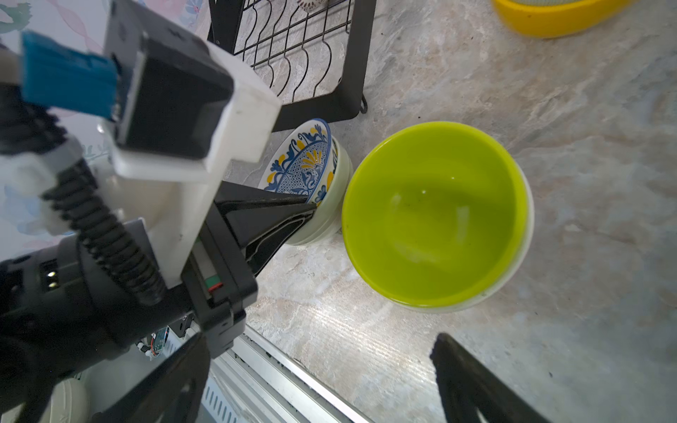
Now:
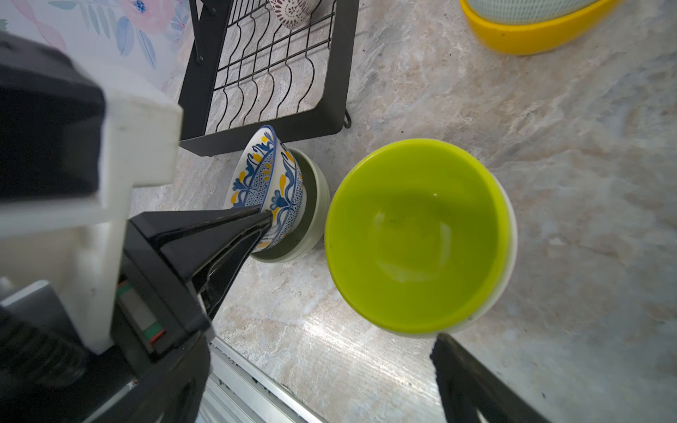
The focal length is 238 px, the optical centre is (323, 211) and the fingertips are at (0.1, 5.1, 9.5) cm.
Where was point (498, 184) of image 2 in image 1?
[518, 169]
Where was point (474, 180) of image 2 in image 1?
[495, 164]
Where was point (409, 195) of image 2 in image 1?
[426, 178]
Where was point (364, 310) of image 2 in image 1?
[380, 286]
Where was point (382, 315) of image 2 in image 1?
[396, 291]
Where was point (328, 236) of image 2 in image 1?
[345, 217]
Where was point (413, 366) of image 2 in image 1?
[422, 345]
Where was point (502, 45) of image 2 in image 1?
[528, 28]
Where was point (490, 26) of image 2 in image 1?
[516, 7]
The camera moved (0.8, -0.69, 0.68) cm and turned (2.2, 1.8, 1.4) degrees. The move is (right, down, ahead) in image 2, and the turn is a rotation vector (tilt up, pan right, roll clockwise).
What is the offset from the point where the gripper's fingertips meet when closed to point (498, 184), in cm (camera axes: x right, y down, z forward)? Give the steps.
In image 1: (518, 169)
Lens distortion: small, but non-square pixels can throw off triangulation
Depth by eye ≈ 13.1 cm
Right of the camera = (x - centre x) × depth / focal length = (498 - 323) × 13.1 / 238 = 9.6 cm
Down from the camera = (y - centre y) × depth / focal length = (184 - 211) × 13.1 / 238 = -1.5 cm
From the fingertips = (right, down, depth) - fingertips = (9.6, -1.5, 13.1) - (0.1, 5.1, 9.5) = (9.5, -6.6, 3.6) cm
Is that point where the fingertips would close? no
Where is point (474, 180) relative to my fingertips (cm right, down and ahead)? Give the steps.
In image 1: (495, 164)
Lens distortion: small, but non-square pixels can throw off triangulation
Depth by eye ≈ 14.3 cm
Right of the camera ≈ 9.1 cm
Down from the camera ≈ -1.7 cm
From the fingertips = (right, down, depth) - fingertips = (9.1, -1.7, 14.3) - (0.1, 5.1, 9.5) = (9.0, -6.8, 4.8) cm
Is that point where the fingertips would close? no
